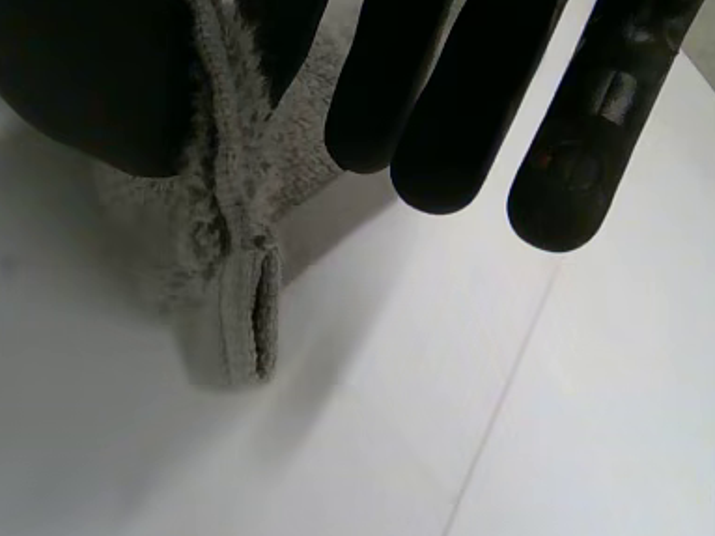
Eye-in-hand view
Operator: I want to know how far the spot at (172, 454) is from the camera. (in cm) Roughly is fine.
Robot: 17 cm
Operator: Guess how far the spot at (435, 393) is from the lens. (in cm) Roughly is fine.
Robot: 24 cm
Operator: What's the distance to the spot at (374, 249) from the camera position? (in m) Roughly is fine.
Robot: 0.25 m
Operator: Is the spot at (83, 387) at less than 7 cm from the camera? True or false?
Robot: false
